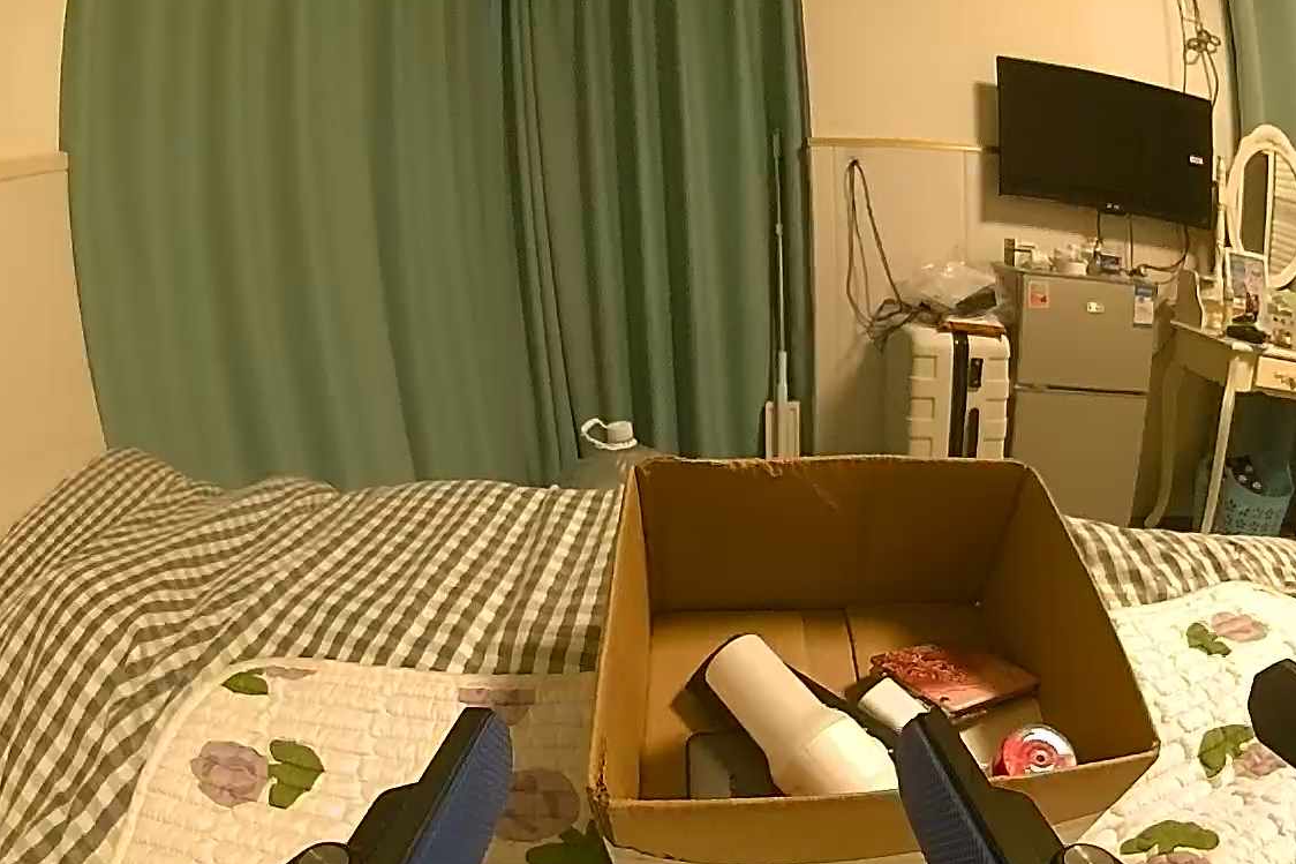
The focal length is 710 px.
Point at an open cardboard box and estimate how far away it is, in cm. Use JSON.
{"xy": [1075, 581], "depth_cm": 30.0}
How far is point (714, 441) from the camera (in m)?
2.305
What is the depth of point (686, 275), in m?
2.068
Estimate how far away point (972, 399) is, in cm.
164.7
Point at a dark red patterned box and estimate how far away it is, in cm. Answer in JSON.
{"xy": [954, 680], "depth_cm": 33.6}
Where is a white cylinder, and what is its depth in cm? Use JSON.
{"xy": [798, 714], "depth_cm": 28.4}
